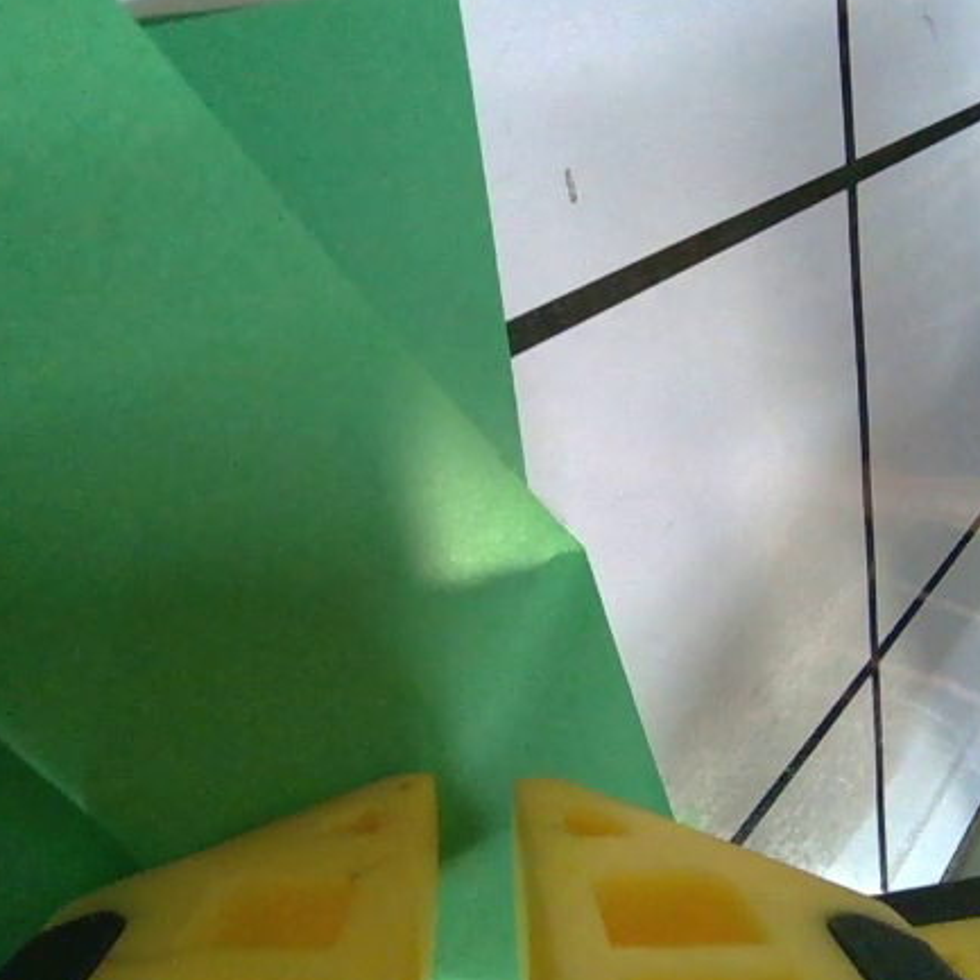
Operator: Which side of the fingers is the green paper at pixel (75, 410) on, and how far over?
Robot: left: 0.027 meters
